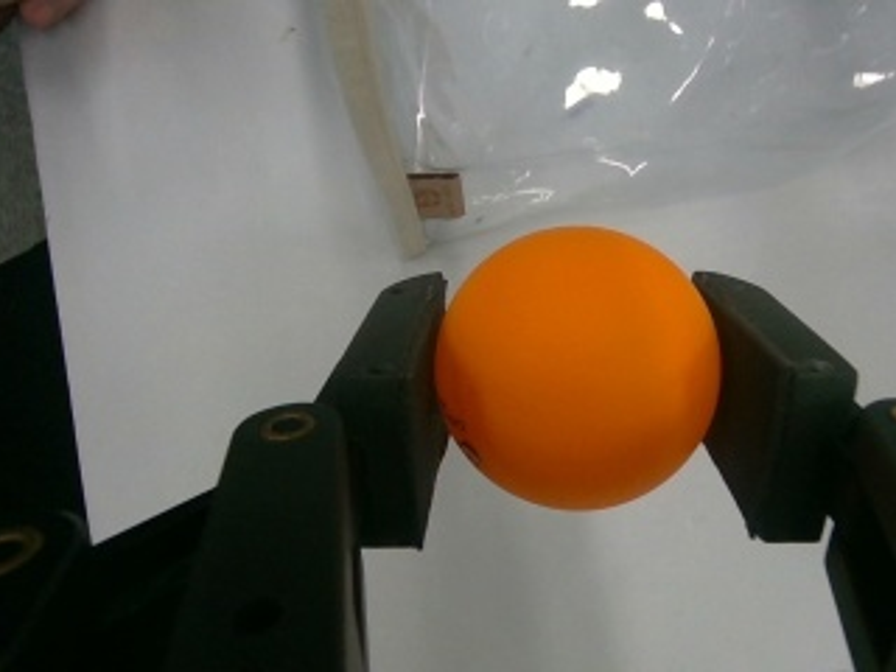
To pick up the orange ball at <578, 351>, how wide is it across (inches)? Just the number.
1.6
